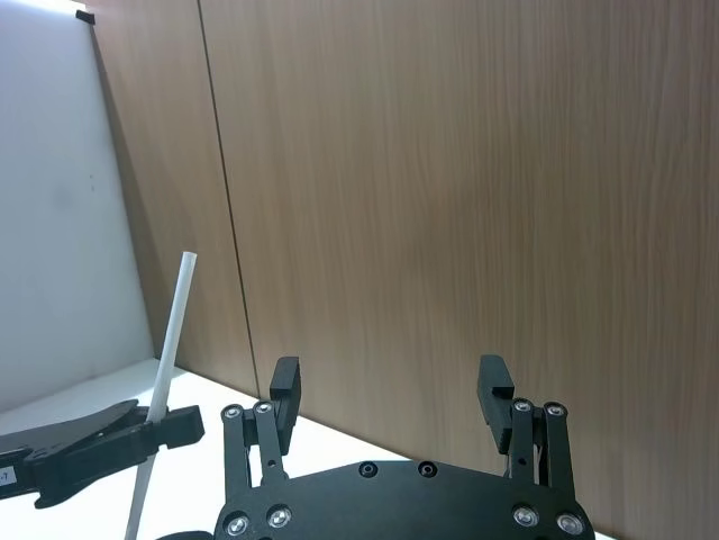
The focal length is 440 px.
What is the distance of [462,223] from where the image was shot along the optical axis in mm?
418

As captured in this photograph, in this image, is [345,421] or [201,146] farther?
[201,146]

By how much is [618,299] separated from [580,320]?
0.04m

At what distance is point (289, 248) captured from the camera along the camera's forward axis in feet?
1.93

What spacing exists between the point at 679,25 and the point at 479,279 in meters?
0.24

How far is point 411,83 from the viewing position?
1.372 feet

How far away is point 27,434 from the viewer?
10.57 inches

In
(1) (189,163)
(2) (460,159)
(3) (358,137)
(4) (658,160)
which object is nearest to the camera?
(4) (658,160)

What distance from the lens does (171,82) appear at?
0.68 metres

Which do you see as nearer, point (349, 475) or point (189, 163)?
point (349, 475)

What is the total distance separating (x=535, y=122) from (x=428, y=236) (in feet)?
0.47

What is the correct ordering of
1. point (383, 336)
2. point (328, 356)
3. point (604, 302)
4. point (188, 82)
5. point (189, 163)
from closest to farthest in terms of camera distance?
point (604, 302) < point (383, 336) < point (328, 356) < point (188, 82) < point (189, 163)

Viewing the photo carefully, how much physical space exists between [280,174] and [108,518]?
44.0 cm

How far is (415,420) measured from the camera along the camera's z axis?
51.5 centimetres

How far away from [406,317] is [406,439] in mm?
158

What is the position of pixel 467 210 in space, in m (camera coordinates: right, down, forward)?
(0.099, -0.055, 0.411)

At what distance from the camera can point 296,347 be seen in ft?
2.06

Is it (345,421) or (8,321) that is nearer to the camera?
(345,421)

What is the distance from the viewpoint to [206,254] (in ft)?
2.37

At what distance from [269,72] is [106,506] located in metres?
0.54

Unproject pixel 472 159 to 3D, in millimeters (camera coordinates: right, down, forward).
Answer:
(100, -100, 396)

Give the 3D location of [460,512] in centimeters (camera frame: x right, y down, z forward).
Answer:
(2.5, 6.2, 11.2)

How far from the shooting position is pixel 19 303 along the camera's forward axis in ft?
2.42
